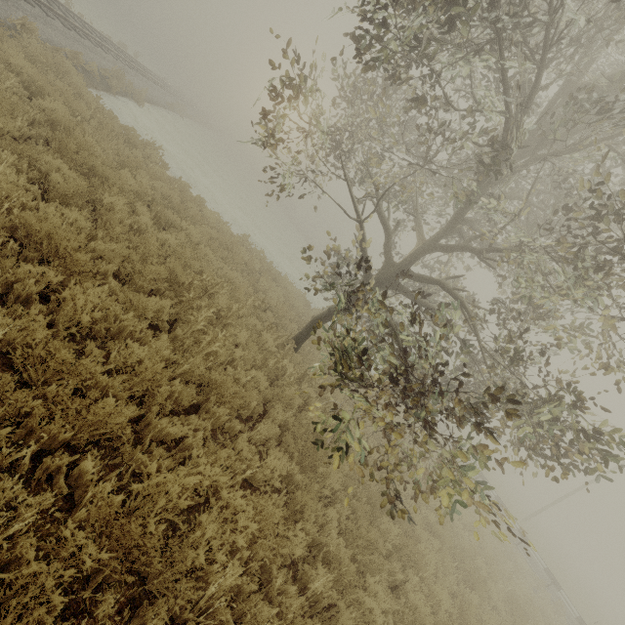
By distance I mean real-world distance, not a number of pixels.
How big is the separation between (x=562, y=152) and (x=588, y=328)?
434 centimetres

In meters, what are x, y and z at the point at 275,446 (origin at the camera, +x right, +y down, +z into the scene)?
(-0.73, 2.68, 6.23)

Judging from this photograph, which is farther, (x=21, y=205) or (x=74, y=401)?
(x=21, y=205)

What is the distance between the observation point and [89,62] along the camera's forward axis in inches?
510

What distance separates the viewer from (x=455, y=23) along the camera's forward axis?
4672 mm

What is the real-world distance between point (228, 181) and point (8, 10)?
23.6 m

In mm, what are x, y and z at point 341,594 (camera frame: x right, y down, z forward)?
(438, 4279, 4746)

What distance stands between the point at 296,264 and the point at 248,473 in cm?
2629

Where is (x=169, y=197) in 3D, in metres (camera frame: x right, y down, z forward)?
(-4.48, -3.59, 9.78)

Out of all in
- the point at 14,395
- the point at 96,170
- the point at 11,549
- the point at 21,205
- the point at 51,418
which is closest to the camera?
the point at 11,549

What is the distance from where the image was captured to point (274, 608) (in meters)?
3.39

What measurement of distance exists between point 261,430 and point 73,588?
335cm

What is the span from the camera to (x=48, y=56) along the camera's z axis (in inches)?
356

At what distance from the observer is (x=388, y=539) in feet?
21.0

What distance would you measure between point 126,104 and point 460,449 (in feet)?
71.5

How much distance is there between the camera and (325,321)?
31.6 ft

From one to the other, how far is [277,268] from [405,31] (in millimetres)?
15504

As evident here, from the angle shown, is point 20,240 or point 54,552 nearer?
point 54,552

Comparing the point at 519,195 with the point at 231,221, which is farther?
the point at 231,221

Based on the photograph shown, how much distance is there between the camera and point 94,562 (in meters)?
2.56

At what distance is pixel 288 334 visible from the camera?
994 cm

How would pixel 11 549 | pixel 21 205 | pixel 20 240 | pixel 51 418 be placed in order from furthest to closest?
1. pixel 21 205
2. pixel 20 240
3. pixel 51 418
4. pixel 11 549

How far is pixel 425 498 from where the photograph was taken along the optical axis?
500 cm
